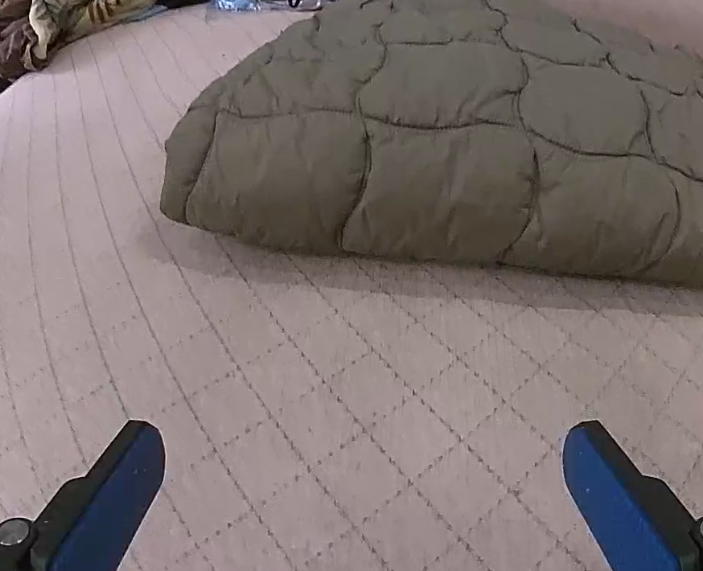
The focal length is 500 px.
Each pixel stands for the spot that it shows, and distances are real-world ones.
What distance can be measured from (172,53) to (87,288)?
17.38 inches

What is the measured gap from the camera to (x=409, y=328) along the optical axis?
280 millimetres

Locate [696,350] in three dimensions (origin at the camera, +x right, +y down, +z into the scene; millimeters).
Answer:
(220, 42, 258)

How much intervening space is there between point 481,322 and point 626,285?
0.12 metres

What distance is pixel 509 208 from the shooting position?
0.26 m

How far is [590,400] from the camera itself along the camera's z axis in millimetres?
239

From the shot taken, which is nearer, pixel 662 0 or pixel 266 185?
pixel 266 185

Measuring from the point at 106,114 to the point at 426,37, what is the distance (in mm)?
374

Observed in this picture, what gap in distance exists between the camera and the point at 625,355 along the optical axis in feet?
0.85

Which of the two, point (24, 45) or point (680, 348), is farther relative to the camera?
point (24, 45)

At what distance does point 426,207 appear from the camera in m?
0.27

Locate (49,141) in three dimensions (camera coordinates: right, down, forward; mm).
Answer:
(-337, -159, 460)

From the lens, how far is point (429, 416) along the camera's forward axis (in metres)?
0.24

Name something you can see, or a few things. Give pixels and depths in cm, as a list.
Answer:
- grey-green quilted padded garment (489, 141): 26.3 cm
- pink quilted bed (287, 388): 25.1 cm

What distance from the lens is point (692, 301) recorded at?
0.29m

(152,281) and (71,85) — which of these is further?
(71,85)

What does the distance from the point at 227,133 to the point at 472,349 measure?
0.630 feet

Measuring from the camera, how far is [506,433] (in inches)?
9.00
